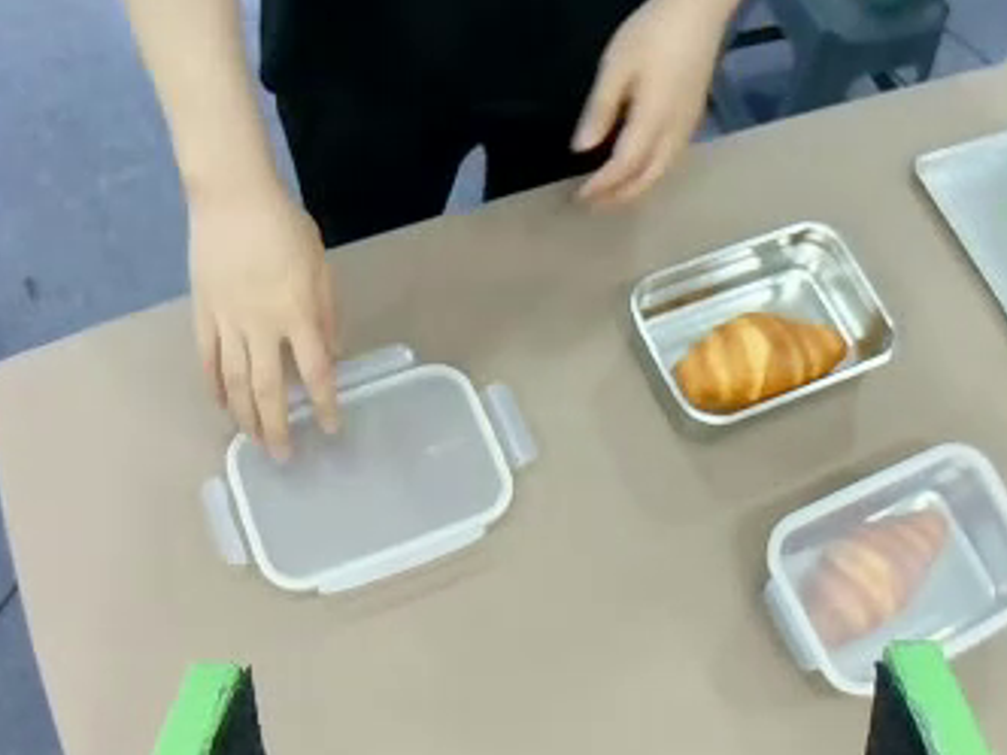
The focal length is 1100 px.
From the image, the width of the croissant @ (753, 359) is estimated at 0.062 metres.
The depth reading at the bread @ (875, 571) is 0.770 metres.
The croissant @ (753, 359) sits 0.786 metres from the camera.
